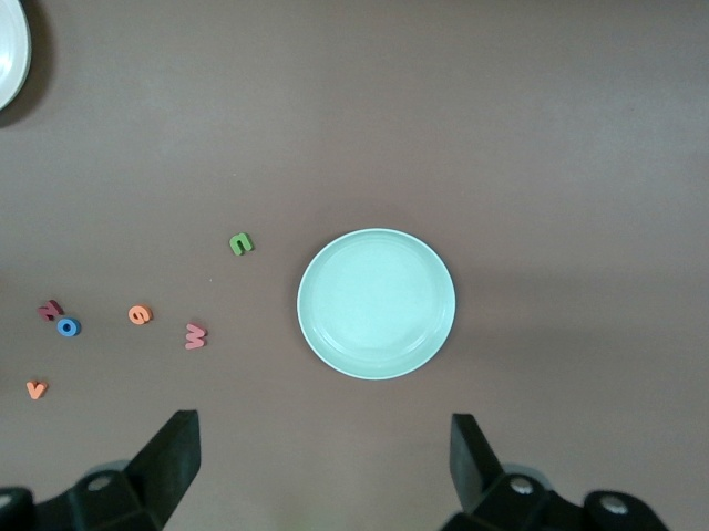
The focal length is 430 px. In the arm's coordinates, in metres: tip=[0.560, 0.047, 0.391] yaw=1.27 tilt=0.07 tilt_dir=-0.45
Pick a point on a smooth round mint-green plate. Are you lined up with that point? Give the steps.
Smooth round mint-green plate: at (377, 304)
Where the gripper would land: (348, 259)
Offset right in the picture: about 0.036 m
Offset up in the picture: about -0.061 m
Picture right, in the arm's axes = (cos(yaw), sin(yaw)) = (cos(1.27), sin(1.27)) = (0.296, 0.955)
Picture up, in the arm's axes = (-sin(yaw), cos(yaw)) = (-0.955, 0.296)
Move = offset right * picture right + offset up * picture up = 0.036 * (0.296, 0.955) + (-0.061) * (-0.955, 0.296) = (0.069, 0.016) m
New position = tip + move = (0.560, 0.047) + (0.069, 0.016) = (0.629, 0.063) m
Distance to move = sqrt(0.069^2 + 0.016^2) = 0.071 m
Lined up (within 0.02 m)? 0.071 >= 0.02, so no
